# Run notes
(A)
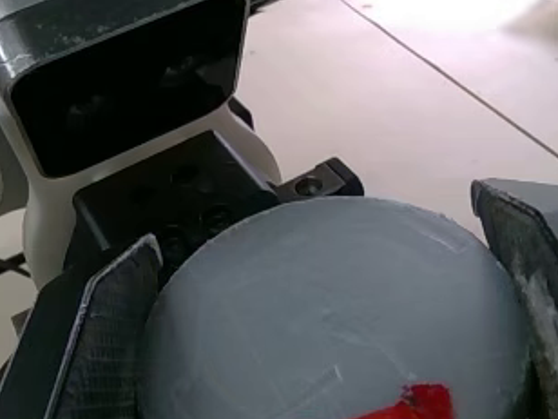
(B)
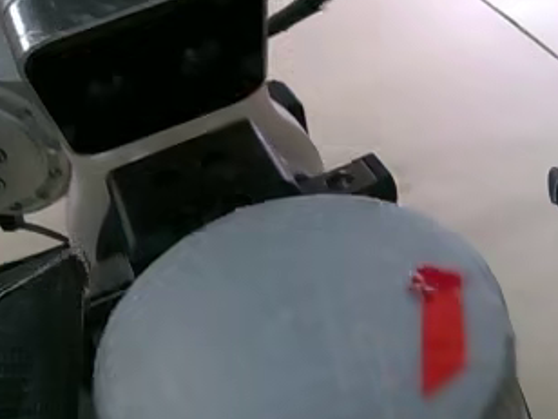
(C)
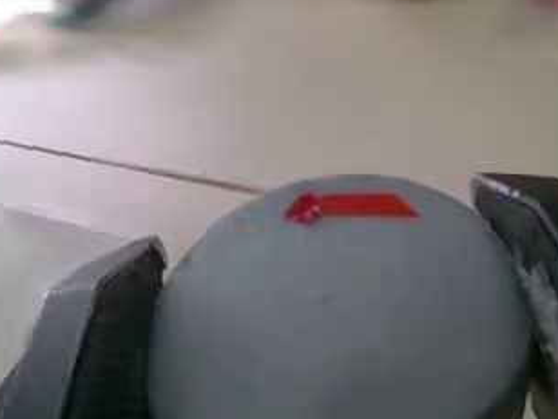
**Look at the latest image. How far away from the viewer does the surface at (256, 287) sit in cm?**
8.8 cm from the camera.

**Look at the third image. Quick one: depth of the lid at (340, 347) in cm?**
It's about 7.8 cm away.

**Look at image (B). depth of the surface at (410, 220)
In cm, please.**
Around 8.8 cm.

